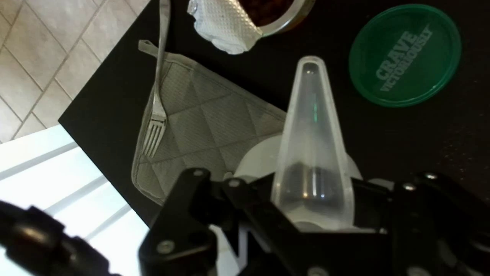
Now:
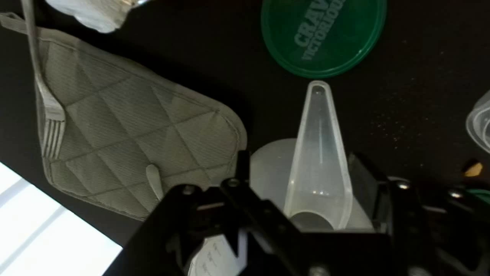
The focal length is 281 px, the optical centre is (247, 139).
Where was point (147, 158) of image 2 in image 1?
[226, 166]
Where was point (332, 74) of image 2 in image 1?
[406, 104]
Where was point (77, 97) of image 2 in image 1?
[181, 108]
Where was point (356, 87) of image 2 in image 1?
[427, 118]
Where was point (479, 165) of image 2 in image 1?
out of view
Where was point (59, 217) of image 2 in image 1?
[101, 232]
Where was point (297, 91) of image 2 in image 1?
[371, 118]
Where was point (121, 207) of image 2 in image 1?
hidden
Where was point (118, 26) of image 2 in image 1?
[247, 49]
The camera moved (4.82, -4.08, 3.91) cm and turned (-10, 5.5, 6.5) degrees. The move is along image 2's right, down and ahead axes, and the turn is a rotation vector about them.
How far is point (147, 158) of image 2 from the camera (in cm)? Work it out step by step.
Match in image 1: (226, 166)
Lens distortion: small
Corrected for the turn = (226, 166) rotated by (10, -5.5, -6.5) degrees = (199, 121)
Disparity in x = 199 - 147 = 52 px
Pixels from centre = 199 - 247 = -48 px
Depth = (focal length · move right - pixels from centre · move ahead) / disparity = (281 · 4.82 - (-48) · 3.91) / 52 = (1354.42 - (-187.68)) / 52 = 1542.1 / 52 = 29.7 cm
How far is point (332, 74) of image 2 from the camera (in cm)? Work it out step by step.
Match in image 1: (406, 104)
Lens distortion: small
Corrected for the turn = (406, 104) rotated by (10, -5.5, -6.5) degrees = (370, 39)
Disparity in x = 370 - 332 = 38 px
Pixels from centre = 370 - 247 = 123 px
Depth = (focal length · move right - pixels from centre · move ahead) / disparity = (281 · 4.82 - 123 · 3.91) / 38 = (1354.42 - 480.93) / 38 = 873.49 / 38 = 23.0 cm
